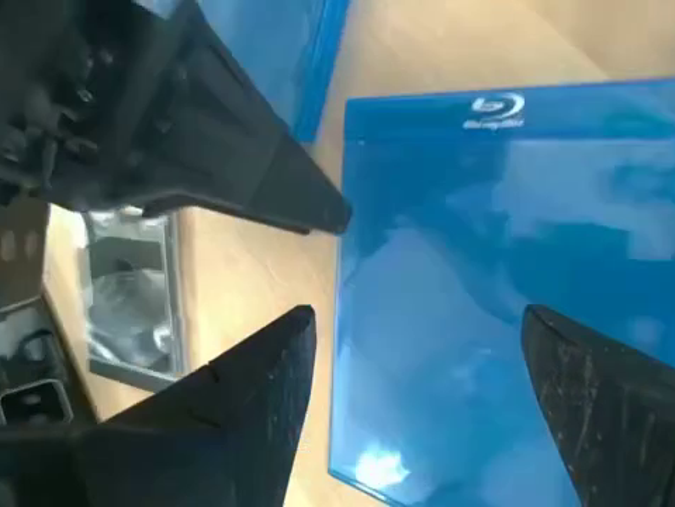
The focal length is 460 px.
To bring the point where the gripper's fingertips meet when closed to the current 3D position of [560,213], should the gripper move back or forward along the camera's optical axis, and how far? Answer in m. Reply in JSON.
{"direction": "forward", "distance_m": 0.038}

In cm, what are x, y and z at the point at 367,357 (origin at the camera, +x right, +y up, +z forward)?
(1.4, -4.6, 20.4)

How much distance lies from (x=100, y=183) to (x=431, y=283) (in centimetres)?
11.8

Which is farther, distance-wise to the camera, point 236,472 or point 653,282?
point 653,282

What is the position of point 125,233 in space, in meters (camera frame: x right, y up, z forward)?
(-0.151, 0.015, 0.340)

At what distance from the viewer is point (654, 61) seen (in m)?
0.128

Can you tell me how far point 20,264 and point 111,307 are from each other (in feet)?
0.685

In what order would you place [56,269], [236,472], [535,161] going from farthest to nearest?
1. [56,269]
2. [535,161]
3. [236,472]

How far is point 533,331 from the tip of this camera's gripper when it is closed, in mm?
26

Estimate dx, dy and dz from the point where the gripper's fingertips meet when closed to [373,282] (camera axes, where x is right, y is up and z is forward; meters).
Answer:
(-0.004, 0.006, 0.091)

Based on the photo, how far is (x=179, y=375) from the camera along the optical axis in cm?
30.9

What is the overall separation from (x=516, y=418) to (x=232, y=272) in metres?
0.172

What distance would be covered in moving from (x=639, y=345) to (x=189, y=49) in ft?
0.520

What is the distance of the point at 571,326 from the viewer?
87mm

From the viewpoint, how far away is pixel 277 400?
3.02 inches

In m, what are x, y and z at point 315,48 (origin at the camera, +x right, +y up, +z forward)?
(-0.009, 0.092, 0.206)

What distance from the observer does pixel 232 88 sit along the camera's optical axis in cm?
13.4

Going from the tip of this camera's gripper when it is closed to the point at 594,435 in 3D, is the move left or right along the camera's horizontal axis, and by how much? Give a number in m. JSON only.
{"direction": "right", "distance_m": 0.024}

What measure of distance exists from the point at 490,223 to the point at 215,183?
9.5cm

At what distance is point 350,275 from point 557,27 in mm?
125

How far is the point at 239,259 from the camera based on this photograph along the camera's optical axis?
0.860 feet

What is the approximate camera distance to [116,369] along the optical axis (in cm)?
36.9

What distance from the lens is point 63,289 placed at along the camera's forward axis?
42.3cm

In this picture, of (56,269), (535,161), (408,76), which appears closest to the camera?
(535,161)

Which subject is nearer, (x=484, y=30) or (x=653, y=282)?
(x=653, y=282)

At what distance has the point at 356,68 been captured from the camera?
0.200m

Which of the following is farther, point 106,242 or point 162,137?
point 106,242
